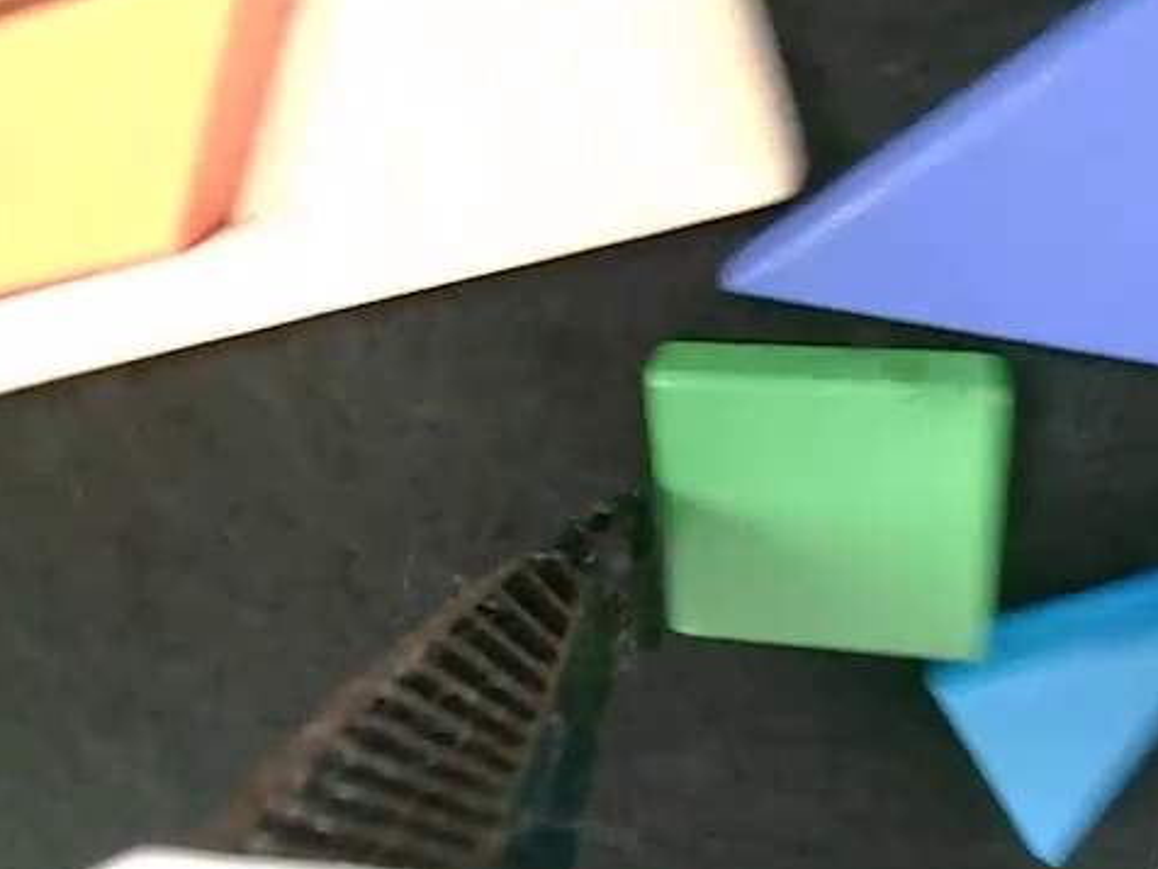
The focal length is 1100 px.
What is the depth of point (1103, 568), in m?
0.134
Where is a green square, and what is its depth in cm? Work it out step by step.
Location: (828, 478)
Edge pixels: (657, 492), (1002, 507)
Apparent span = √((1002 - 657)² + (507 - 492)²) = 345 px
True span ≈ 3.8 cm
Depth = focal length · true span / apparent span = 1100 · 3.8 / 345 = 12.1 cm
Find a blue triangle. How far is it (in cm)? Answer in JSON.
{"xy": [1127, 193], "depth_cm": 10.4}
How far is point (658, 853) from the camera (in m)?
0.170
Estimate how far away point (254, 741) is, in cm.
16.8
